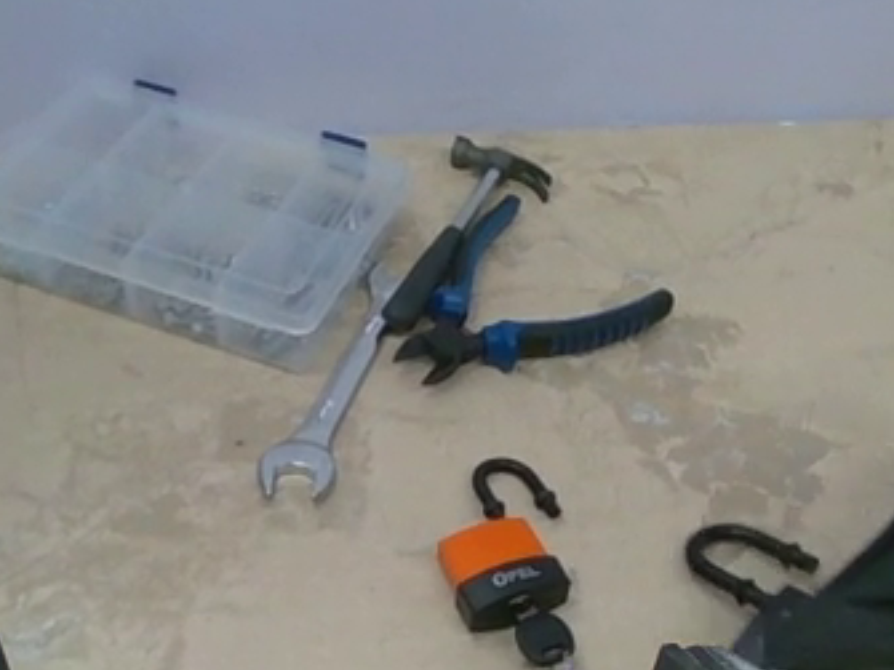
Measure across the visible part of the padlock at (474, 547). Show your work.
True size: about 4.3 cm
Endpoints: (438, 553), (538, 538)
Size in pixels = sqrt((538 - 438)^2 + (553 - 538)^2) = 101 px
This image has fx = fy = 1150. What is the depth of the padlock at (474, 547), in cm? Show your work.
Distance = focal length * true size / size in pixels = 1150 * 4.3 / 101 = 49.0 cm
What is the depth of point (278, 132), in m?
0.629
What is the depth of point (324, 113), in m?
0.691
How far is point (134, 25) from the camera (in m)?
0.635
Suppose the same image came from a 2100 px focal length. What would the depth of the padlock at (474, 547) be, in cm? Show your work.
Distance = focal length * true size / size in pixels = 2100 * 4.3 / 101 = 89.4 cm
